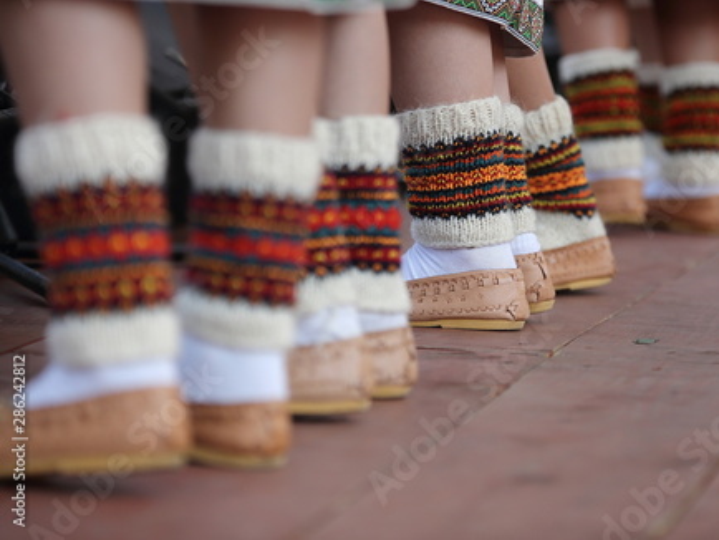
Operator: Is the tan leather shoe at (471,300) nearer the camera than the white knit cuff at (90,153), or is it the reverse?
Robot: the white knit cuff
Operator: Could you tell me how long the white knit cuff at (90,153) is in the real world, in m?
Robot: about 0.119m
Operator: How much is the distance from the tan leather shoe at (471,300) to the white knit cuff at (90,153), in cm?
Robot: about 72.9cm
